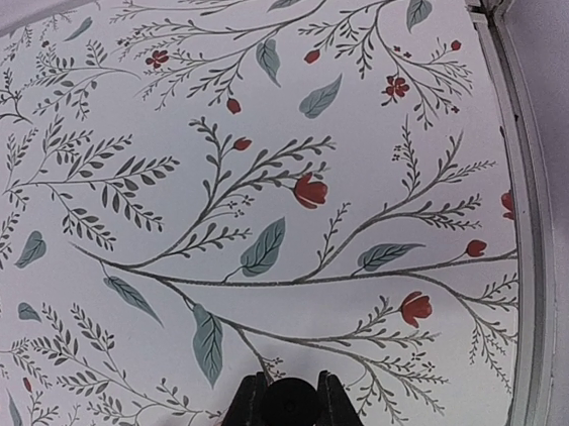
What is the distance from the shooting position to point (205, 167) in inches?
6.73

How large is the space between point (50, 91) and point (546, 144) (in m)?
0.359

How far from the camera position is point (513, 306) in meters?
0.140

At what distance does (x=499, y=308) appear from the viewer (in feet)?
0.464

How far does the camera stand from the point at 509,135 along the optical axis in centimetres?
16.3

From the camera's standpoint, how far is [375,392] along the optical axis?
0.462 feet

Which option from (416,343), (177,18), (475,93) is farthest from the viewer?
(177,18)

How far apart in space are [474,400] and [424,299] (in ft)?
0.198

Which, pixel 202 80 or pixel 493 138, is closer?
pixel 493 138

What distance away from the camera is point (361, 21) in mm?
180

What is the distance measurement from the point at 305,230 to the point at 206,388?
9.1 centimetres

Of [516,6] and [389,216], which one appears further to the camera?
[516,6]

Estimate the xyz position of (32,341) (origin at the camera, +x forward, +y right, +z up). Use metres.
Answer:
(0.163, -0.155, -0.079)

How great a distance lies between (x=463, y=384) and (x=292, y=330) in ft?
0.290

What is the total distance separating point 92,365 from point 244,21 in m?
0.219

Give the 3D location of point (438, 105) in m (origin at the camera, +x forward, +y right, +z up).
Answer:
(0.165, 0.081, 0.057)

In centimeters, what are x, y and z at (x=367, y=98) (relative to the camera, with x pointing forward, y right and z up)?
(16.9, 4.3, 6.0)

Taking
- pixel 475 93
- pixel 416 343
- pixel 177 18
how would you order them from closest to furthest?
pixel 416 343
pixel 475 93
pixel 177 18

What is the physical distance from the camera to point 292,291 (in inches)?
6.08

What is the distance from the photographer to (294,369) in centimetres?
14.7

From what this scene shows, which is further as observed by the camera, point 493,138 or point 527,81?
point 527,81

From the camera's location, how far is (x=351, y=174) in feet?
0.532

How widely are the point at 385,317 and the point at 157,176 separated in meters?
0.134
